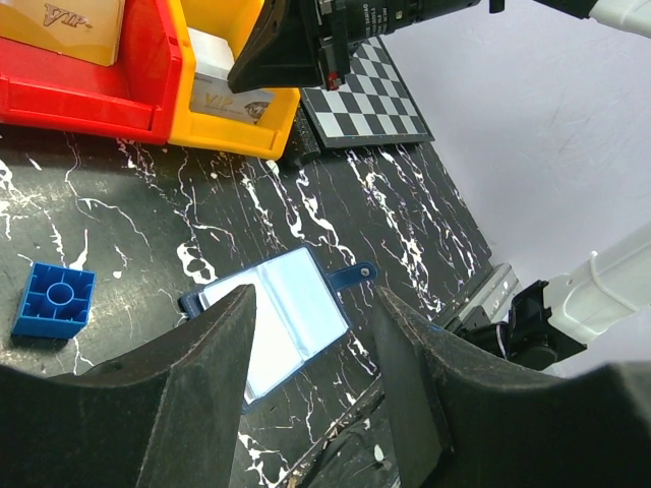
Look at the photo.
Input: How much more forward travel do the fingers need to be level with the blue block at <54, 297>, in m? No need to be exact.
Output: Looks like 0.04 m.
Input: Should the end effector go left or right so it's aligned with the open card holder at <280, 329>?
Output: Left for the open card holder at <280, 329>.
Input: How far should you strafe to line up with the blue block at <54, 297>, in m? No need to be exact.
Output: About 0.15 m to the left.
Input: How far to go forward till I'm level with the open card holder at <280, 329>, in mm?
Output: Approx. 87 mm.
